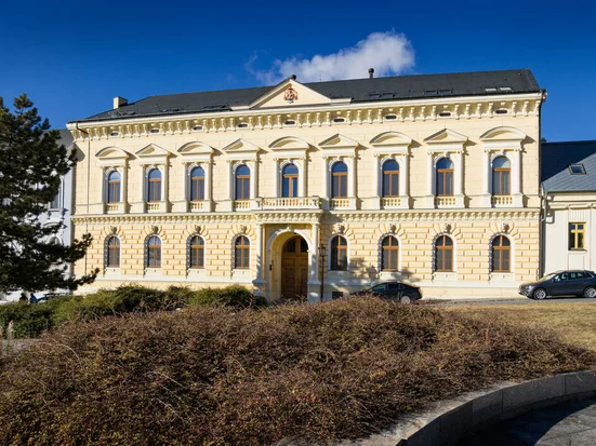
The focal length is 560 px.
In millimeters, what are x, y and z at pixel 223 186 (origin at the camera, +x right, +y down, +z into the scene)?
(-4648, -2293, 34967)

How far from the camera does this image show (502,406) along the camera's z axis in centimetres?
696

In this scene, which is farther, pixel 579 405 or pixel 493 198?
pixel 493 198

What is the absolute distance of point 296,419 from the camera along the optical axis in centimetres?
513

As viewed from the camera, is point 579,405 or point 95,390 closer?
point 95,390

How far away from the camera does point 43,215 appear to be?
129 ft

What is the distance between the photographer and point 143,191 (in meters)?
36.4

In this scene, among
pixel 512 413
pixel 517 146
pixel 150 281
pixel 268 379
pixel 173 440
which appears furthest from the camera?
pixel 150 281

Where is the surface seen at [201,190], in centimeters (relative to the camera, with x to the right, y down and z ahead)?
(-609, -205, 3552)

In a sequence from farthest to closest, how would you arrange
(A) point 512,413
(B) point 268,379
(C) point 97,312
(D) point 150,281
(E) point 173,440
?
(D) point 150,281, (C) point 97,312, (A) point 512,413, (B) point 268,379, (E) point 173,440

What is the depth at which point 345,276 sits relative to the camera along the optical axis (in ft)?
106

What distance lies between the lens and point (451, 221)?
30988mm

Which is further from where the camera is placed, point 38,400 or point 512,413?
point 512,413

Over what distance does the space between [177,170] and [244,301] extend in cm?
1858

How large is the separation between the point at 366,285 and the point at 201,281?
10345 millimetres

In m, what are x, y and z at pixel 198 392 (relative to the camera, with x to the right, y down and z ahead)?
(-1.00, 1.70, 5.62)

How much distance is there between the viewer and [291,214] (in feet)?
106

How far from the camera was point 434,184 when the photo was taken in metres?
31.5

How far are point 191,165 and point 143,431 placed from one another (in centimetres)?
3155

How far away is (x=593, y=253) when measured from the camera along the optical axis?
29.5 metres

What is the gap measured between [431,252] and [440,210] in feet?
7.92

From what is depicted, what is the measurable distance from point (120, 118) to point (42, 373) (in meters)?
33.4

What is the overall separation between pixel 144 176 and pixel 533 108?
2382 centimetres
